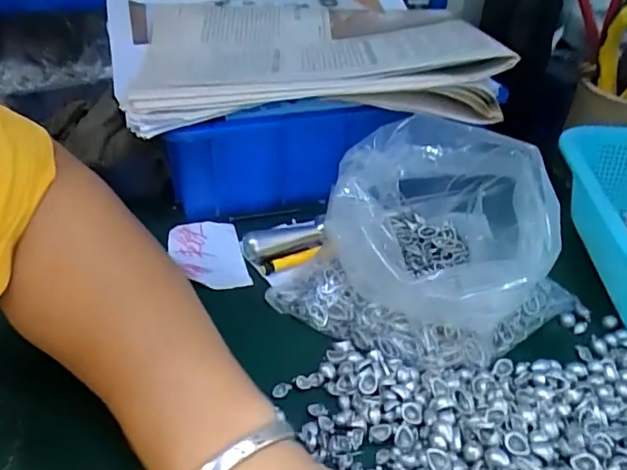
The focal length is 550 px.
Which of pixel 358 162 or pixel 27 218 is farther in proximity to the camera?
pixel 358 162

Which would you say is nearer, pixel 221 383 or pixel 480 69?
pixel 221 383

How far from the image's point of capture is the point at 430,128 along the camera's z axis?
38.3 cm

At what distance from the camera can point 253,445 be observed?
214mm

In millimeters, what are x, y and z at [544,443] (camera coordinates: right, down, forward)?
(115, 104, 275)

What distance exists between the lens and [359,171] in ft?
1.262

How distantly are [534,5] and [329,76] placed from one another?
178mm

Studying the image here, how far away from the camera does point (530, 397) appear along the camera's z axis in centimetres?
30.1

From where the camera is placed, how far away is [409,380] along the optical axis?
0.314 m

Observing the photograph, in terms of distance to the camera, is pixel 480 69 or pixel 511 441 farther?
pixel 480 69

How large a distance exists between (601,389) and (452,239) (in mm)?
129

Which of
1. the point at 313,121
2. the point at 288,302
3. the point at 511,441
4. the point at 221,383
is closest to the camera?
the point at 221,383

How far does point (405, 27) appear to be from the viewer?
49.0 centimetres

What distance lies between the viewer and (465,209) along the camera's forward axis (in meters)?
0.383

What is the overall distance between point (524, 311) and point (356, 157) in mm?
149

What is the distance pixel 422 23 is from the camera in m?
0.490

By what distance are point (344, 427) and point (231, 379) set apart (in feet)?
0.265

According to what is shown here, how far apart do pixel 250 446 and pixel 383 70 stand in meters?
0.278

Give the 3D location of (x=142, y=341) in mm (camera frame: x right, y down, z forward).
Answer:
(-79, 49, 256)

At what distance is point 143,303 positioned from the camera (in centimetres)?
26.1

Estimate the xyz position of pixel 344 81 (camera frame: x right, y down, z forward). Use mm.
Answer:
(23, -112, 402)

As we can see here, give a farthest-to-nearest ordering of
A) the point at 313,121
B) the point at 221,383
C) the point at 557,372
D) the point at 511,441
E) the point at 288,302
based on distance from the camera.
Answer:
1. the point at 313,121
2. the point at 288,302
3. the point at 557,372
4. the point at 511,441
5. the point at 221,383

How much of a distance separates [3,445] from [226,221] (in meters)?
0.222
